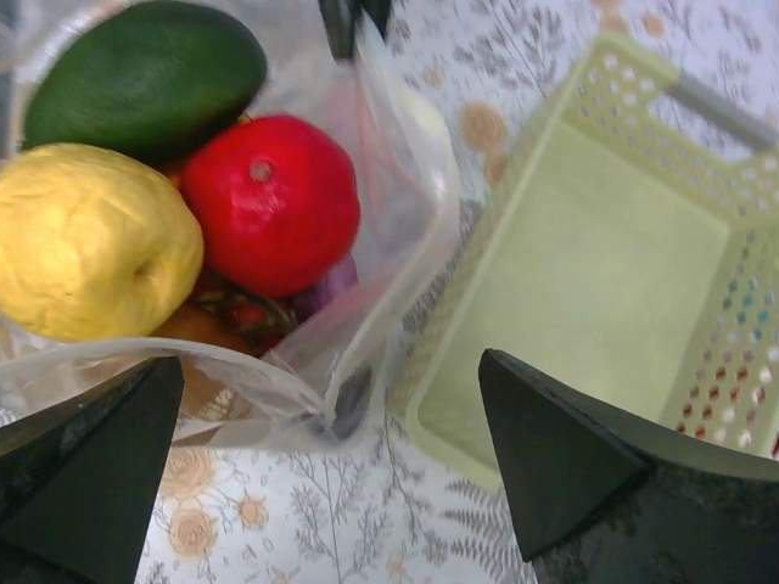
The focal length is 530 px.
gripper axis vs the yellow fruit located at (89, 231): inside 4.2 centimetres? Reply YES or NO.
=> NO.
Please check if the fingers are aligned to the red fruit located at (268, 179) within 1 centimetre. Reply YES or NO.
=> NO.
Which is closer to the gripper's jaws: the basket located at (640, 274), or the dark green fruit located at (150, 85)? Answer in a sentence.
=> My pick is the dark green fruit.
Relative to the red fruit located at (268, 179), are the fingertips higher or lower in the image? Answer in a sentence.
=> The fingertips are lower in the image.
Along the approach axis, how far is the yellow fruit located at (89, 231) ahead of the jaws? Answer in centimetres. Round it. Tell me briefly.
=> Looks like 3 centimetres.
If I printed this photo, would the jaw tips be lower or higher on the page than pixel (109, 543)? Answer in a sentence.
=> In the photo, the jaw tips appear higher than pixel (109, 543).
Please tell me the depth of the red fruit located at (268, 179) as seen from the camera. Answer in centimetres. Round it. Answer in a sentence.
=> I'd say 19 centimetres.
